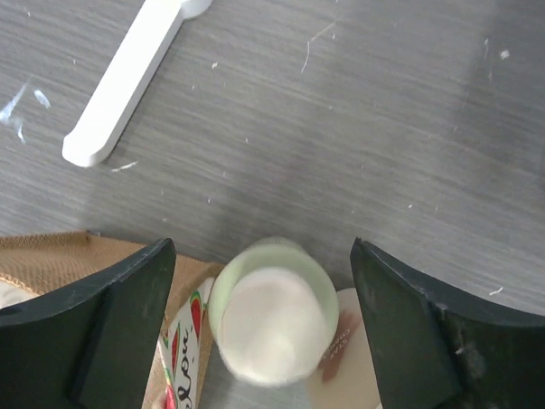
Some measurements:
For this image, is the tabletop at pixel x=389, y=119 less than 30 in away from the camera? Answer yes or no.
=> yes
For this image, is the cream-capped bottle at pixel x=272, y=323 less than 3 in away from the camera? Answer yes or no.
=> no
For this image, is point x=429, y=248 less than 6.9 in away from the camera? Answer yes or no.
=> no
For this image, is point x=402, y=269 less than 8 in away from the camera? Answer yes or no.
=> yes
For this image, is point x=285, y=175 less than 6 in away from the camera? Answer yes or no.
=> no
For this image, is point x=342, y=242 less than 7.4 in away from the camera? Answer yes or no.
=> no
